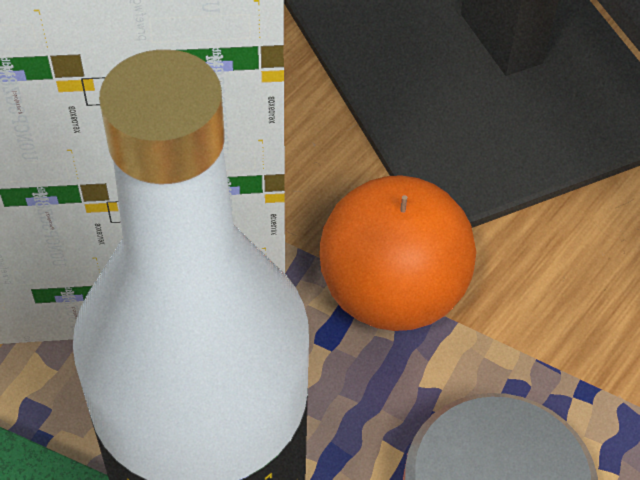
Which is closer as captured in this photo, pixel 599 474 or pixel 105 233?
pixel 105 233

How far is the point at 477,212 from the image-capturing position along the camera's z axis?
2.108 feet

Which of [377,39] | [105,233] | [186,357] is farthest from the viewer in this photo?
[377,39]

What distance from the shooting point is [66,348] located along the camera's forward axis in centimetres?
60.1

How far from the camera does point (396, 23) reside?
722 millimetres

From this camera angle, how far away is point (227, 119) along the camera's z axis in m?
0.477

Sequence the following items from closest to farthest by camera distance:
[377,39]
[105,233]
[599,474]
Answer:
[105,233] → [599,474] → [377,39]

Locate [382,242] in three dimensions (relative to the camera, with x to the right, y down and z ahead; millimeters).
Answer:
(29, 1, 560)

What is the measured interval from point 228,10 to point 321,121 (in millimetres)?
263

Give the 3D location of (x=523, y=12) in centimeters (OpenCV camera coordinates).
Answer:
(11.1, -12.4, 66.0)

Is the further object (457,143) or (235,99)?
(457,143)

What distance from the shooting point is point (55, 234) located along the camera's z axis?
20.87 inches

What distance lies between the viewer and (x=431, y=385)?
59.3 cm

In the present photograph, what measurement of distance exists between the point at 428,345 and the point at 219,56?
8.61 inches

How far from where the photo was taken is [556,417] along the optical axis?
0.547 m

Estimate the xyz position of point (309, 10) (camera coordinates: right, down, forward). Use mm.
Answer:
(-6, -137, 727)

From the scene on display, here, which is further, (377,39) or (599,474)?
(377,39)

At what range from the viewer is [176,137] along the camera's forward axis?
0.290m

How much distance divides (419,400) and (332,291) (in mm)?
68

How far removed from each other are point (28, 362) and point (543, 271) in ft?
0.874

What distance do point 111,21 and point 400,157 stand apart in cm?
26.4

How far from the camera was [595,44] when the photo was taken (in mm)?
715

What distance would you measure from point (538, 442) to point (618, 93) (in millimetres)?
244
